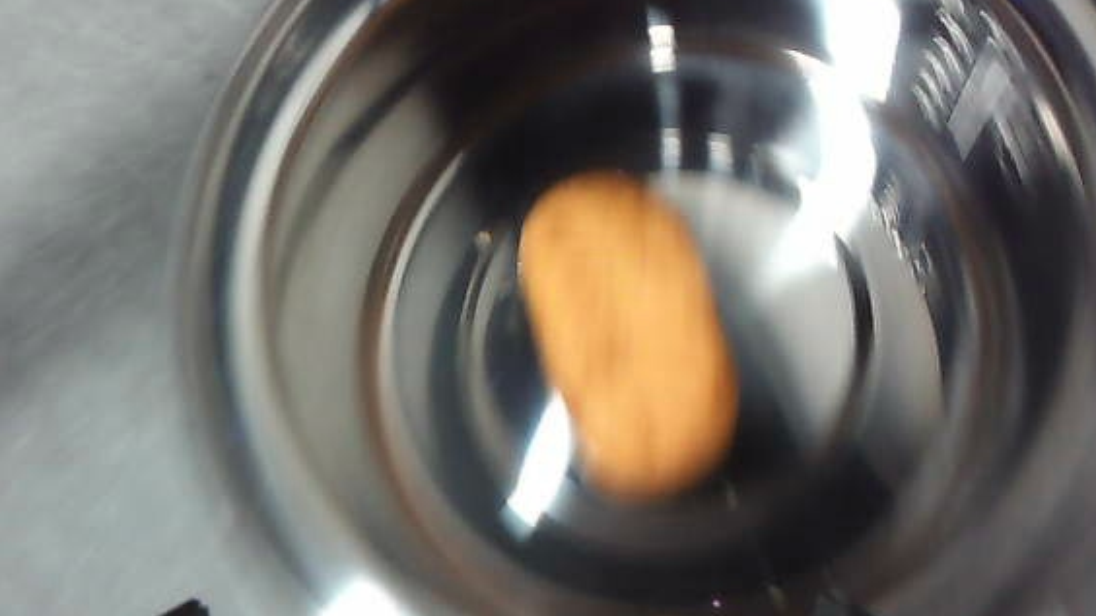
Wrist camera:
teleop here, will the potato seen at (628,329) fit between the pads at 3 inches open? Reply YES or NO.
YES
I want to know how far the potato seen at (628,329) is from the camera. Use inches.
I'd estimate 9.4 inches.
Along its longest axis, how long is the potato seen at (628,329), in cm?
I make the potato seen at (628,329) about 9.9 centimetres.
